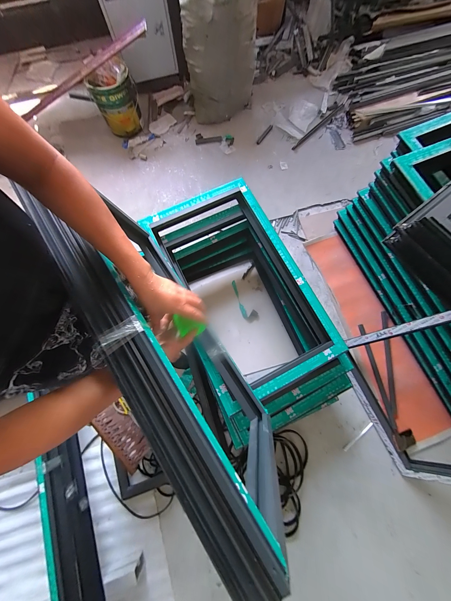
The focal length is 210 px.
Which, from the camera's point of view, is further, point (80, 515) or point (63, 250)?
point (80, 515)

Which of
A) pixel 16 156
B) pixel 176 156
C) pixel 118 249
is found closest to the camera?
pixel 16 156

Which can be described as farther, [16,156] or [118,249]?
[118,249]

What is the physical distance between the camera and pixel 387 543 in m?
1.094

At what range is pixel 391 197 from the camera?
1028 millimetres

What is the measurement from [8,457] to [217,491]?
276mm

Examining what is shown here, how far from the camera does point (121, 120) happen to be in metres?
1.552

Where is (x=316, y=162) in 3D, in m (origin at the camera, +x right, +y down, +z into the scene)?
(0.688, -1.044, 1.592)

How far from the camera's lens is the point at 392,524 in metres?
1.123

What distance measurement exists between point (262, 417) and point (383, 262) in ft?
3.622

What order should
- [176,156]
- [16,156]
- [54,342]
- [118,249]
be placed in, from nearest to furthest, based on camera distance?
[16,156] < [118,249] < [54,342] < [176,156]

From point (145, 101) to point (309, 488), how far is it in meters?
3.035

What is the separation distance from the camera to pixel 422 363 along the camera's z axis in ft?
3.949

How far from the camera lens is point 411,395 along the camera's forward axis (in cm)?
121.9

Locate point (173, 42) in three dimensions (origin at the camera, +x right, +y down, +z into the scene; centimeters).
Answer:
(-37.1, -184.8, 151.2)

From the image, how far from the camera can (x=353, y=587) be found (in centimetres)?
102.1

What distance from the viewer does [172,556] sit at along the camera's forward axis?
107.3 cm

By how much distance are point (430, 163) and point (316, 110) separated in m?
1.323

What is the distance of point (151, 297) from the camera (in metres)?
0.390

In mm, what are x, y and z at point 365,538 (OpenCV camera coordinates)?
(744, 1262, 1119)

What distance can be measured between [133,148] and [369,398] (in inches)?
93.74

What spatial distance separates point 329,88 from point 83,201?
2402 mm

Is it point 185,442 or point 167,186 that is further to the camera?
point 167,186
